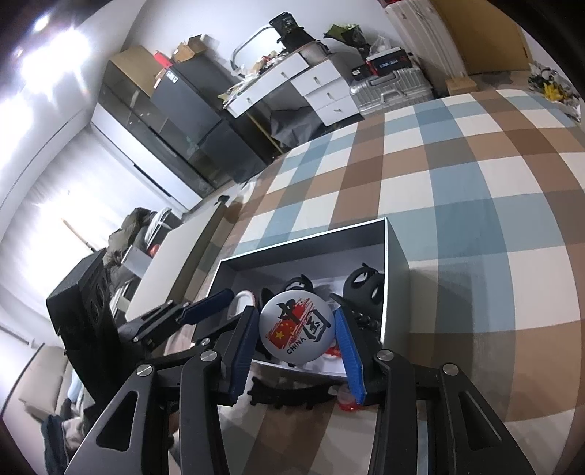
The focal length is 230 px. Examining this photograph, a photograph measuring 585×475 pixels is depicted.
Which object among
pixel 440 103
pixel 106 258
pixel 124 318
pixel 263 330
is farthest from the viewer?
pixel 106 258

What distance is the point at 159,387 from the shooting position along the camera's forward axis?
60mm

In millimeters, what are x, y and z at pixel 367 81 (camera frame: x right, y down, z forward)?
(395, -998, 978)

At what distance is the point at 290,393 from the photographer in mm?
161

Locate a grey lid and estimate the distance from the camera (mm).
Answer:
(171, 263), 466 mm

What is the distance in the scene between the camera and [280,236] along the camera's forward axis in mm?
329

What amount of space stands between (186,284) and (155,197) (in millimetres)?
3269

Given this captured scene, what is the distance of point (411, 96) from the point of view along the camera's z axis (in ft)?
3.04

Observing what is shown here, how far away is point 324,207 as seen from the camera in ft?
1.01

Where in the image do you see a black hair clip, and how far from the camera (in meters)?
(289, 396), 0.160 meters

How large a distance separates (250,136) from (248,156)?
0.21m

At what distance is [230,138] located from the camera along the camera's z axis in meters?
1.82

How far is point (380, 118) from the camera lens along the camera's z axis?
376mm

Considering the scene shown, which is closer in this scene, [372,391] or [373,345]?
[372,391]

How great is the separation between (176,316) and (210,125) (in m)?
2.10

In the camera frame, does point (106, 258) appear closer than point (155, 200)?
Yes

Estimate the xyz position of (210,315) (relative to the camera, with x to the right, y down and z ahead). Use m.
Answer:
(-0.086, 0.060, 0.202)

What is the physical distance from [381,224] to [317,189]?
8.62 inches

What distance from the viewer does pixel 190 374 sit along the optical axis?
64 mm
